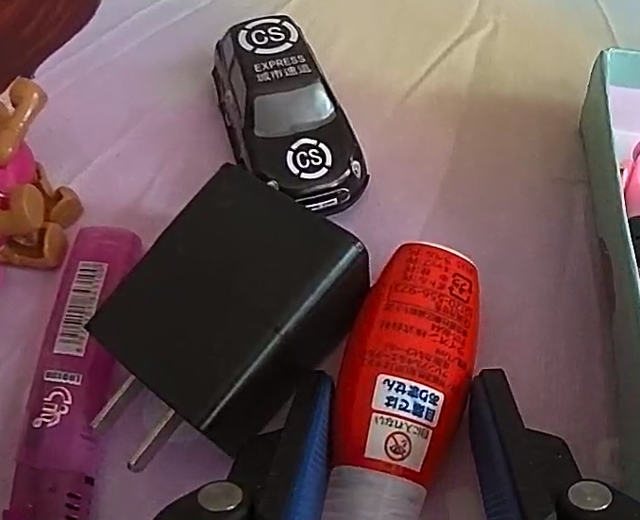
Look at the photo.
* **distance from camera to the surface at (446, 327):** 4.6 inches
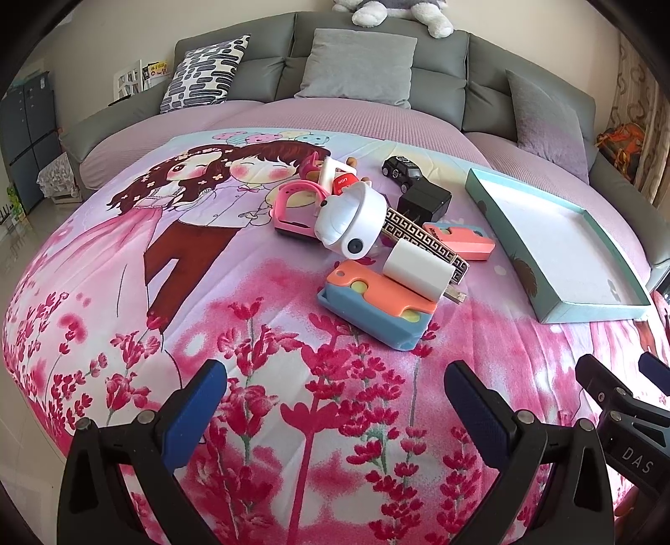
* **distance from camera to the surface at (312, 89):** 27.2 inches
